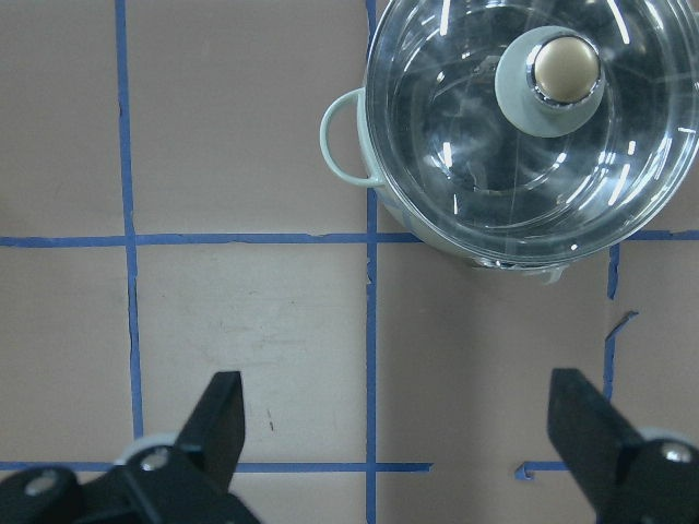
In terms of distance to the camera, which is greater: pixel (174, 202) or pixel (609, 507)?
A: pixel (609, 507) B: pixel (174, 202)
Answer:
B
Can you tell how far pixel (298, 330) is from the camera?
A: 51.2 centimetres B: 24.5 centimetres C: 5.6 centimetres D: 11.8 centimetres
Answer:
A
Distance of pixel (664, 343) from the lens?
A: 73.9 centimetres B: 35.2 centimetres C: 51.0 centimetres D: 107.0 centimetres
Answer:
C
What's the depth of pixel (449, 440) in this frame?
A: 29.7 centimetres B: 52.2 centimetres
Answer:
B
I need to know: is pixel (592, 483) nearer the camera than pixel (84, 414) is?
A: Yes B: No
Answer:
A
